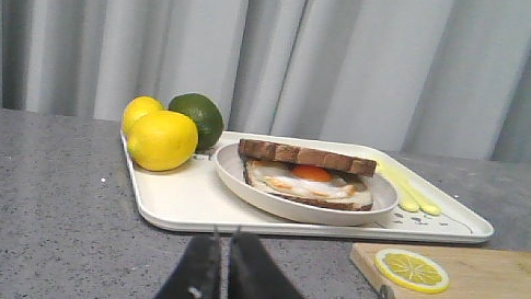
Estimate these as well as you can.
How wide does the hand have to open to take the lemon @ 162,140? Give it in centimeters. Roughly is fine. 8 cm
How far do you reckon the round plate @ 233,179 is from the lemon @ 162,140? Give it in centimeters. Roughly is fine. 9 cm
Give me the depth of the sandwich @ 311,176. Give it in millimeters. 561 mm
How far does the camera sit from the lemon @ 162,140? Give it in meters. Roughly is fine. 0.55 m
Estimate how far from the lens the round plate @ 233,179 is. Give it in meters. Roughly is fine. 0.52 m
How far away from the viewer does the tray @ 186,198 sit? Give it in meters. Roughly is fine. 0.53 m
